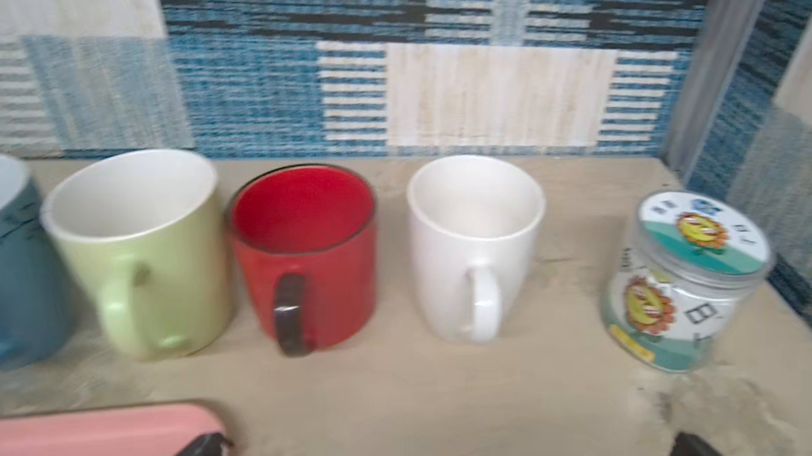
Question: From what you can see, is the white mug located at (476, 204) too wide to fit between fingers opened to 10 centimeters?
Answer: No

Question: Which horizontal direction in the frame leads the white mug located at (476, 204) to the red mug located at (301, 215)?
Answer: left

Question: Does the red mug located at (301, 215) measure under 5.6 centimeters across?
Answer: No

